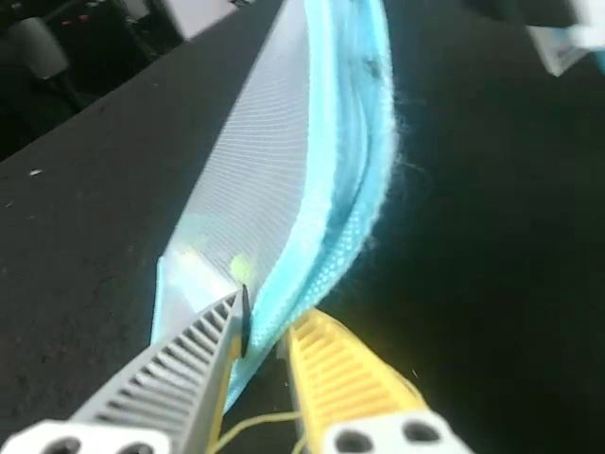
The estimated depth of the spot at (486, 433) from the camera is 19.4 cm.
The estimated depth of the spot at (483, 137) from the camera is 28.1 cm.
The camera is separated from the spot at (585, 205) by 24.4 cm.
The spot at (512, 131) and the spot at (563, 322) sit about 12.6 cm from each other.
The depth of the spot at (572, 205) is 24.6 cm.
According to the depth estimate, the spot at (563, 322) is 21.0 cm from the camera.
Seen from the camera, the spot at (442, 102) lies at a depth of 30.6 cm.
